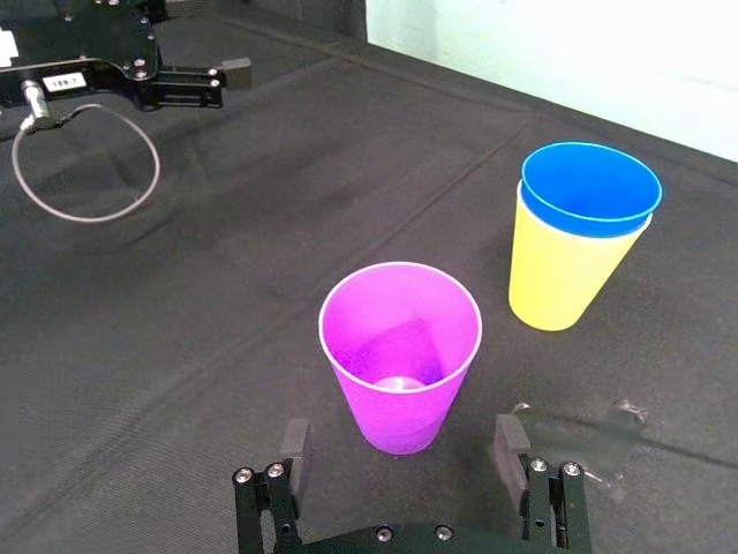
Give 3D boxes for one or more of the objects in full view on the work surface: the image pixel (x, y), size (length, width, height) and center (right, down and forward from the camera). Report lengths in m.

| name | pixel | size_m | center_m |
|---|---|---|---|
| yellow cup | [556, 274] | [0.059, 0.021, 0.080] | [0.100, 0.003, 0.243] |
| purple cup | [400, 341] | [0.063, 0.062, 0.083] | [0.013, 0.044, 0.209] |

